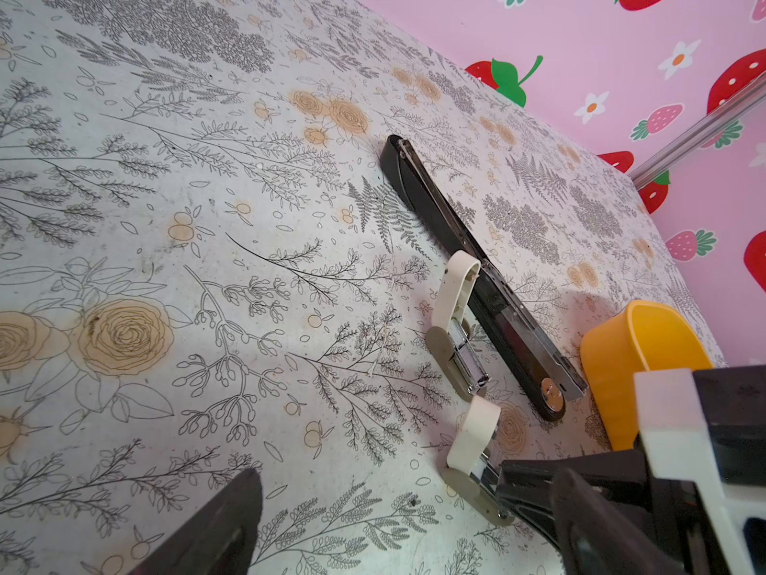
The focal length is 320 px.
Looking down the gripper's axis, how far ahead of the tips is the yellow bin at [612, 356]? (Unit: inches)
That'd be 7.8 inches.
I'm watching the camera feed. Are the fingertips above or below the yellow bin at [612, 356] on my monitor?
The fingertips appear below the yellow bin at [612, 356] in the shot.
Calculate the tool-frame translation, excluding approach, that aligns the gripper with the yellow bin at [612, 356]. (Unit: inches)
It's 8.0 inches to the right and 4.0 inches down in the gripper's frame.
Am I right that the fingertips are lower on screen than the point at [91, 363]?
Yes.
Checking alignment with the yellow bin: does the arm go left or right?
Confirmed: right.
